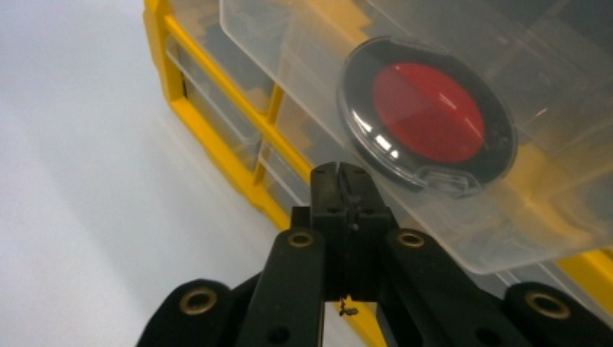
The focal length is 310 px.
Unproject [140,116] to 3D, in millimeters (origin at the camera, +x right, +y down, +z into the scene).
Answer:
(-170, -60, 324)

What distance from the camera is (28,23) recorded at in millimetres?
342

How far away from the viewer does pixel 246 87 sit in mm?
207

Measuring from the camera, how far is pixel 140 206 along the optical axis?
283 millimetres

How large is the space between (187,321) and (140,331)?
236 millimetres

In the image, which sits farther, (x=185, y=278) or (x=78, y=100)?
(x=78, y=100)

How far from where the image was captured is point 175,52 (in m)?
0.246

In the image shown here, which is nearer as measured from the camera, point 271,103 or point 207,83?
point 271,103

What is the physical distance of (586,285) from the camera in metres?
0.104

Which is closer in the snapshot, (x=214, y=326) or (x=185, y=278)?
(x=214, y=326)

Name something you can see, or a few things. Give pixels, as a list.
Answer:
- clear drawer [461,123]
- red disc [430,112]

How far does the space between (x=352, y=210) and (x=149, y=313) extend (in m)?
0.236

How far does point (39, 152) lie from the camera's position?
28.3 centimetres

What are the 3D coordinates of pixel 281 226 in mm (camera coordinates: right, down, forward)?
(-22, 47, 282)

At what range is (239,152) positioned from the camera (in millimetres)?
284

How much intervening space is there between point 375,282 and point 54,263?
0.906 feet

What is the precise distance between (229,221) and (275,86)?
0.524 ft

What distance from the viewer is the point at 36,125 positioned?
294mm
